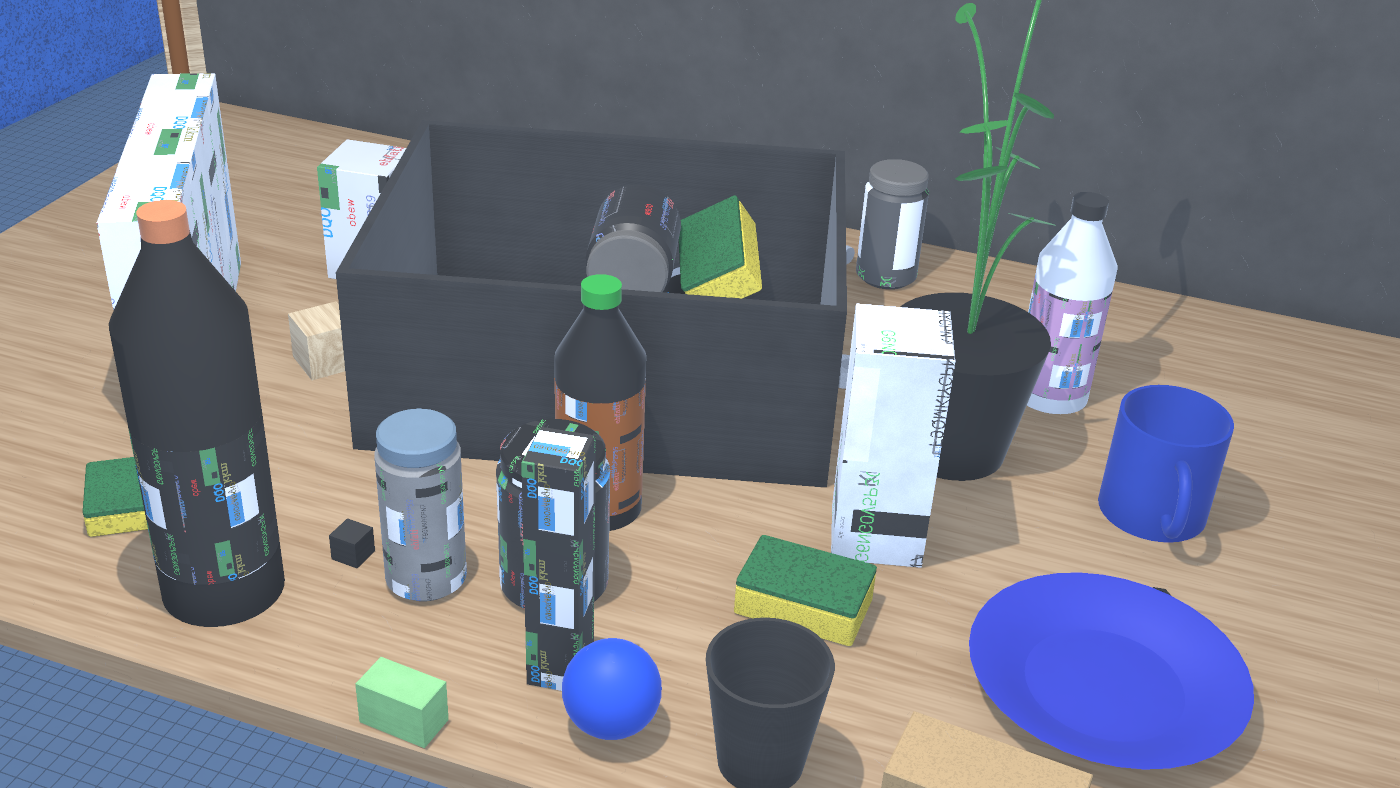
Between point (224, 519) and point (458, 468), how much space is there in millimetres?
163

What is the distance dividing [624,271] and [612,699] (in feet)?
1.491

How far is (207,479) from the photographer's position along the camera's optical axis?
102.4 cm

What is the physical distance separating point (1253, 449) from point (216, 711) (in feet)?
2.922

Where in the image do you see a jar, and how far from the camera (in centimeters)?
(892,224), 150.7 centimeters

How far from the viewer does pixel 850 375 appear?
113.1 cm

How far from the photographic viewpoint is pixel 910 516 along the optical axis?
1.158 meters

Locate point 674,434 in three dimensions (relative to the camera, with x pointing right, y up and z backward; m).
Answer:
(-0.021, -0.033, -1.248)

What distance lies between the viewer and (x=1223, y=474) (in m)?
1.309

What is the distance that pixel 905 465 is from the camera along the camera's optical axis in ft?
3.716

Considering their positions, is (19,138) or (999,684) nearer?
(999,684)

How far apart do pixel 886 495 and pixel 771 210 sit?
40.2 centimetres

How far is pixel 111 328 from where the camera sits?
982 mm

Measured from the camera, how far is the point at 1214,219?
1.520 metres

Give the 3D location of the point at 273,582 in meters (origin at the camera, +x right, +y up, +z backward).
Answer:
(-0.312, -0.138, -1.109)

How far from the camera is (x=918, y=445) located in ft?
3.680

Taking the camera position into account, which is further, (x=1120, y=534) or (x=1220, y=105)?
(x=1220, y=105)

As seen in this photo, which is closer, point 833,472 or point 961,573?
point 961,573
